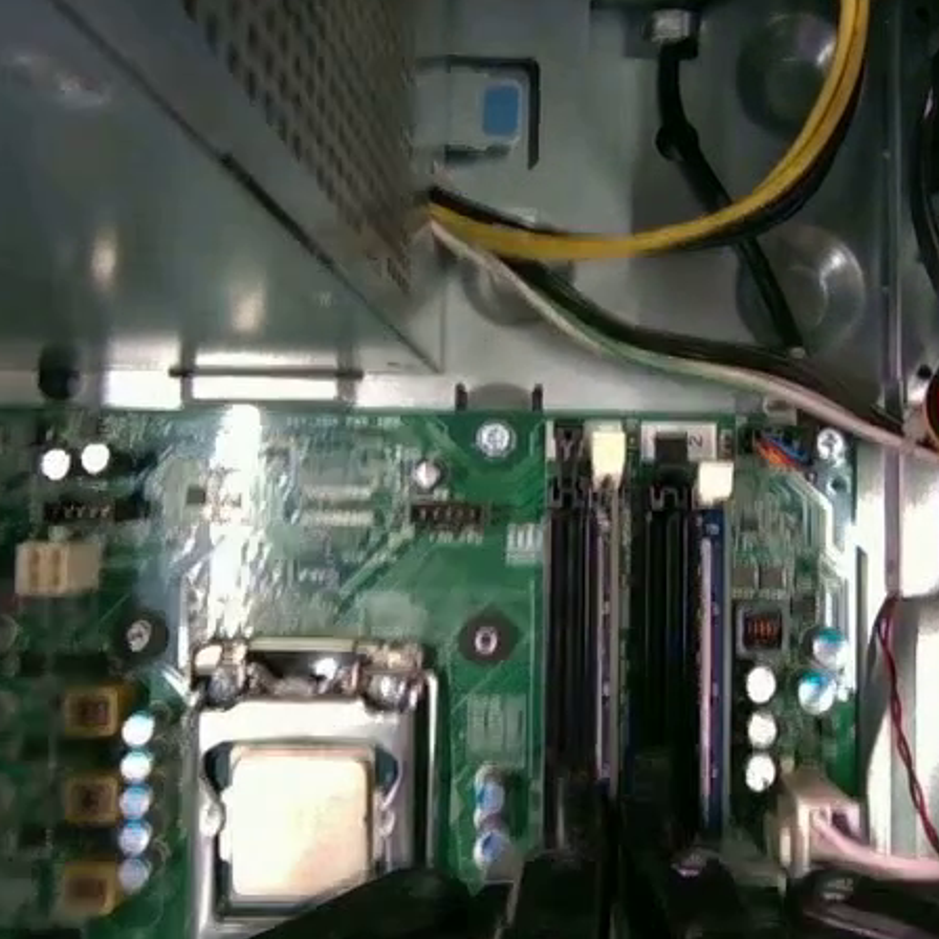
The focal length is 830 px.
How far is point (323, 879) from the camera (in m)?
0.173
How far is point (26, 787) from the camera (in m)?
0.178
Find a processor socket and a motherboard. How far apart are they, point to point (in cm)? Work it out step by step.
Processor socket: pixel (296, 837), depth ≈ 17.3 cm
Motherboard: pixel (244, 659), depth ≈ 17.6 cm
Gap across the image ≈ 3.9 cm
Depth gap = 17.6 - 17.3 = 0.3 cm
Distance = √(gap across the image² + depth gap²) = √(3.9² + 0.3²) = 3.9 cm
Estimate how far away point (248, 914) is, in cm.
17.3
